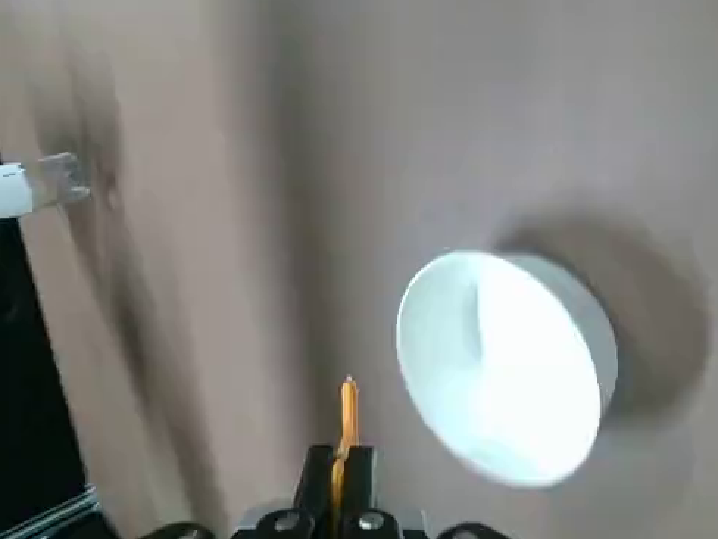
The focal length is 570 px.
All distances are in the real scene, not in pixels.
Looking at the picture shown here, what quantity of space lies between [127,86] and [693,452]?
60.2cm

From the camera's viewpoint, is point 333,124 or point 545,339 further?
point 333,124

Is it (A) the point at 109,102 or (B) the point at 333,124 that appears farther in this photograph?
(A) the point at 109,102

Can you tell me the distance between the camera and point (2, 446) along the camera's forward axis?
4.082 feet

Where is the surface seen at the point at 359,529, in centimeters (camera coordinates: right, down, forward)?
(0.0, 4.9, 10.6)

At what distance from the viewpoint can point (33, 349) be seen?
1.240 m

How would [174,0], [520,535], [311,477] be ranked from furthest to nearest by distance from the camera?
[174,0] > [520,535] > [311,477]

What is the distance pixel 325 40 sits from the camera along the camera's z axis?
0.365 m

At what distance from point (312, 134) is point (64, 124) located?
0.551 metres

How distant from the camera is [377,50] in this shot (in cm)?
33.5

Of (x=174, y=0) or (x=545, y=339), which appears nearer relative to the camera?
(x=545, y=339)

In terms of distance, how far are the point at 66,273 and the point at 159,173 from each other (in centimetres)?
49.3

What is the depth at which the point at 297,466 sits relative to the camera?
1.780ft

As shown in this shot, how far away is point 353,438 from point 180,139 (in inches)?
17.92

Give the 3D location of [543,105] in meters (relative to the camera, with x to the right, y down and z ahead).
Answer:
(0.087, -0.077, 0.266)

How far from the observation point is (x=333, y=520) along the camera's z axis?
0.122 m

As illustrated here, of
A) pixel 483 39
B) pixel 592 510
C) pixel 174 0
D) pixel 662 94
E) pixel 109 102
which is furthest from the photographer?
pixel 109 102

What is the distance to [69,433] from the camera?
1.329 m

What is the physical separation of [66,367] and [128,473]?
0.287 metres

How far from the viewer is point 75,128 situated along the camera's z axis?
0.762m

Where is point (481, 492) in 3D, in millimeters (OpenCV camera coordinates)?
(80, 145, 366)

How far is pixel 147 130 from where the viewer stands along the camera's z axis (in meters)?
0.597

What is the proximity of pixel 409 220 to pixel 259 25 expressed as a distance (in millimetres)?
188
